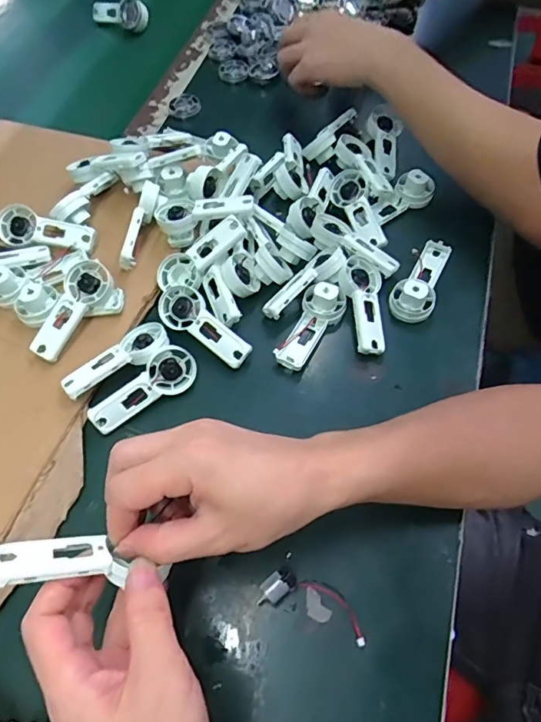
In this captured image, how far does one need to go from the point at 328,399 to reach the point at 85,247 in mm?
274

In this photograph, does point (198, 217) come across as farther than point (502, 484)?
Yes

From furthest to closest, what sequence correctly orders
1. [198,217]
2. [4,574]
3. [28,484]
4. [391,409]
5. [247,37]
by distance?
[247,37] → [198,217] → [391,409] → [28,484] → [4,574]

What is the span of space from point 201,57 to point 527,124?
1.417 feet

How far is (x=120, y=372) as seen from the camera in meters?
0.413

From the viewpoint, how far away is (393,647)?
0.327m

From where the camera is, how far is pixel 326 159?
55.3cm

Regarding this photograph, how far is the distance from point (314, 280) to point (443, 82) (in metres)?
0.230

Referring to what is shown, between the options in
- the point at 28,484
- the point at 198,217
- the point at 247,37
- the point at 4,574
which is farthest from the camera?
the point at 247,37

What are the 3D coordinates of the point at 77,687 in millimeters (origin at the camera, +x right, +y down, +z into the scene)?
(-89, 151, 226)

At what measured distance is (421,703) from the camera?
0.311m

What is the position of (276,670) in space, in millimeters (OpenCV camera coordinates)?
(4, 203, 321)

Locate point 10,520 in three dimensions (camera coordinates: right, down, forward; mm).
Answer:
(-190, 117, 360)

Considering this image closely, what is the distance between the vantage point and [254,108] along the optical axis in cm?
65.2

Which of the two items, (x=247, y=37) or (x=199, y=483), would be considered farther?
(x=247, y=37)

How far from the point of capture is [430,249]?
1.607 ft

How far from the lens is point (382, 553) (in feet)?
1.162

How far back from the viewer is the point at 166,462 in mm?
259

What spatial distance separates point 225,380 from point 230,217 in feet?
0.489

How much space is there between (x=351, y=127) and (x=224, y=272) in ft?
0.904

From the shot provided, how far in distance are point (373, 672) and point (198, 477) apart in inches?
7.44

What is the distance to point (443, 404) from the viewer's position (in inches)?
13.56

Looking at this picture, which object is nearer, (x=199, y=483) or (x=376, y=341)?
(x=199, y=483)
